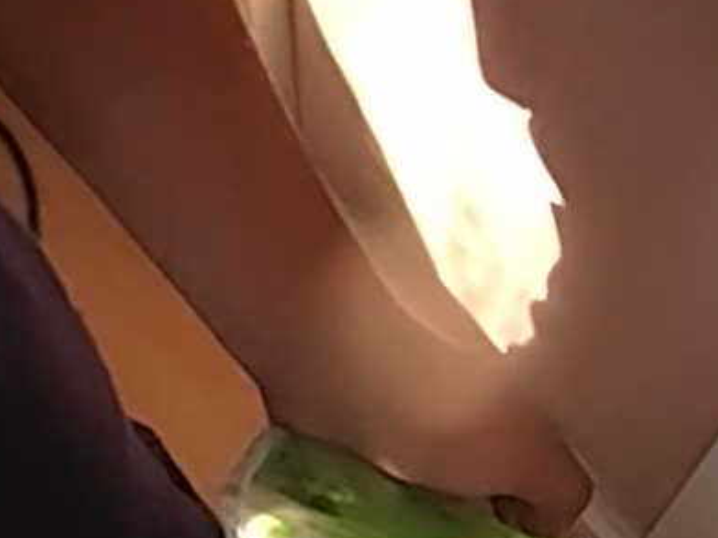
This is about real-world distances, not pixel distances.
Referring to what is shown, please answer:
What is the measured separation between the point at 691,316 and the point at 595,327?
0.111m

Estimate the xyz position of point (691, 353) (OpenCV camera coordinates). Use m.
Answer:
(0.252, 0.064, 1.003)

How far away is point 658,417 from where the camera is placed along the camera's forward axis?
3.556 ft

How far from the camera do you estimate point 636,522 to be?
1204 mm

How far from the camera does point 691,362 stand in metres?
1.009

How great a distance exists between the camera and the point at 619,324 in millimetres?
1046

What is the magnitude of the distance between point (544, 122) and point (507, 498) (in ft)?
1.654

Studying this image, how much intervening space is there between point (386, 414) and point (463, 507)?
54mm

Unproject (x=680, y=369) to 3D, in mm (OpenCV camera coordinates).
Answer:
(249, 78, 1024)

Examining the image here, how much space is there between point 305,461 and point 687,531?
2.484ft

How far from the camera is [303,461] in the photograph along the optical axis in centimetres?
47.9

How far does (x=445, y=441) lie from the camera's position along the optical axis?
0.463 meters

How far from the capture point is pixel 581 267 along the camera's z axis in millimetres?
1031

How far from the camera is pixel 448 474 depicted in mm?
471

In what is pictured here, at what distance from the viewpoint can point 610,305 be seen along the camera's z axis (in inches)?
40.94

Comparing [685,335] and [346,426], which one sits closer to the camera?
[346,426]

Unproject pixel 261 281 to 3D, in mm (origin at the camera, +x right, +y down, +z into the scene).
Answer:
(-33, 4, 457)

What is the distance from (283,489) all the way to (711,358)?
595mm

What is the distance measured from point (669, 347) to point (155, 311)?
57.7 cm
